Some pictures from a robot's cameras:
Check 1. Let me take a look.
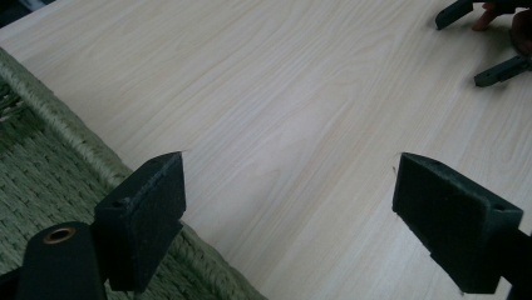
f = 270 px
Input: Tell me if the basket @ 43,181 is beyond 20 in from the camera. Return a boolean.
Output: False
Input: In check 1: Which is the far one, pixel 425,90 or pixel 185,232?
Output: Pixel 425,90.
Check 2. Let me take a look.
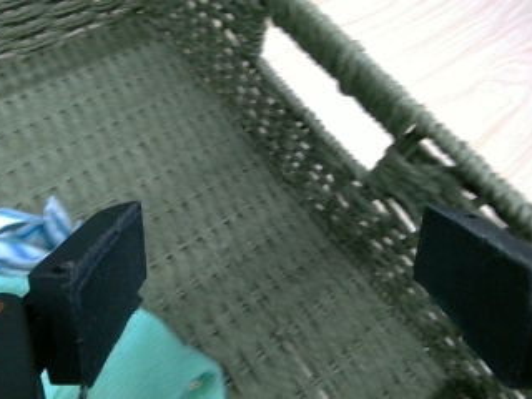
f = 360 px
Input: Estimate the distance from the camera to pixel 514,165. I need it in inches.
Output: Roughly 10.7 in.
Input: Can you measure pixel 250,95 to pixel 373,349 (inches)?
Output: Roughly 6.3 in.
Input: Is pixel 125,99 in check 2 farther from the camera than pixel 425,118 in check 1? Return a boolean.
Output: False
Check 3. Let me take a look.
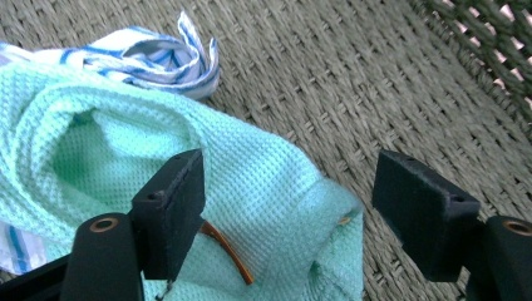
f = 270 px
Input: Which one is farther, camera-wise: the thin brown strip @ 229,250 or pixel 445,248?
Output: The thin brown strip @ 229,250.
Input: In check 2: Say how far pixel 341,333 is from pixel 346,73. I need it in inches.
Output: Roughly 5.4 in.
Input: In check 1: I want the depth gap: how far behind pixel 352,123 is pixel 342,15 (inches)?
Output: Roughly 3.0 in.
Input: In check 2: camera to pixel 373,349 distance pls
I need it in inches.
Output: Roughly 7.8 in.
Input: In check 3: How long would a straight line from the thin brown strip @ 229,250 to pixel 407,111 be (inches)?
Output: Roughly 4.5 in.
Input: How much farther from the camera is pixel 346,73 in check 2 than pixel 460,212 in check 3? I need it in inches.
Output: 2.7 in.
